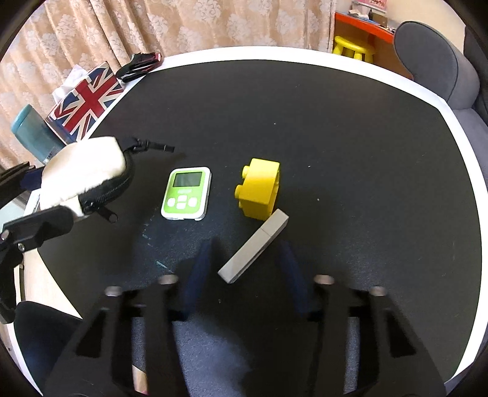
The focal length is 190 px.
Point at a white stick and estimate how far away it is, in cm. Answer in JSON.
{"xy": [254, 246], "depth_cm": 11.1}
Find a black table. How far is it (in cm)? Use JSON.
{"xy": [351, 128], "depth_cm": 16.9}
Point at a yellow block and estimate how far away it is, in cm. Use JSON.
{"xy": [258, 193], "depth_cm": 11.4}
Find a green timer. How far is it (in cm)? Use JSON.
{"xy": [187, 193], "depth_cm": 15.0}
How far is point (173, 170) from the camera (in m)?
0.17
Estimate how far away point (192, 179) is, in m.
0.16
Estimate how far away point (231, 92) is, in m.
0.22
